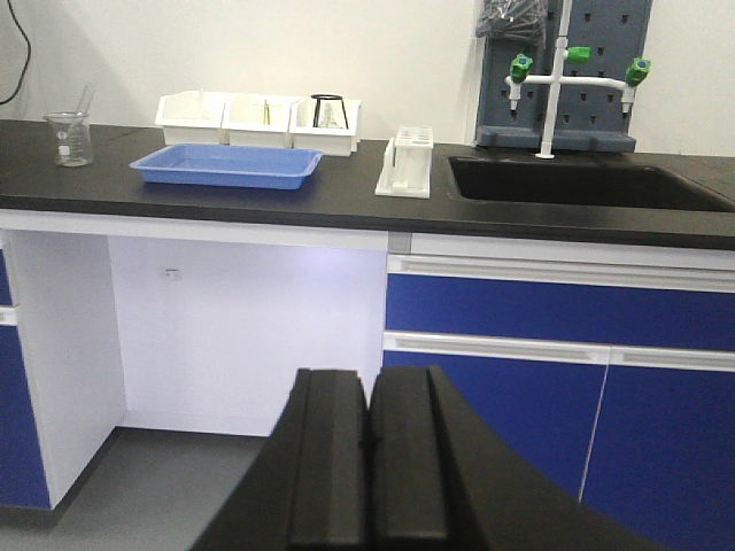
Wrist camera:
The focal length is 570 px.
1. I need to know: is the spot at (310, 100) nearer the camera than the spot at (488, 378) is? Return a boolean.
False
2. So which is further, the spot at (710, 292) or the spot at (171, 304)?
The spot at (171, 304).
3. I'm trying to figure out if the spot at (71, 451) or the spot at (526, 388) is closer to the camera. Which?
The spot at (526, 388).
